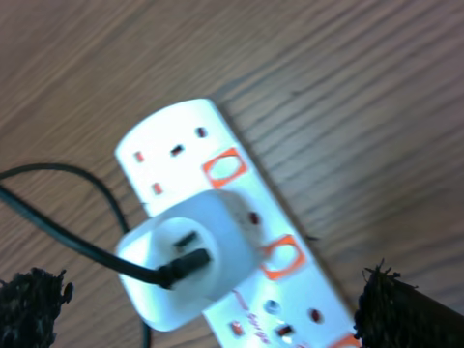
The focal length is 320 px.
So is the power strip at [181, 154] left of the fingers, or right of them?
left

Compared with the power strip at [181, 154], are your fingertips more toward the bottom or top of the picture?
bottom

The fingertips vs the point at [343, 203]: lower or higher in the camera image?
lower

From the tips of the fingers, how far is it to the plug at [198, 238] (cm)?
4.0

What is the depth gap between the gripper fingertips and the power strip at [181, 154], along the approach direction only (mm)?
91

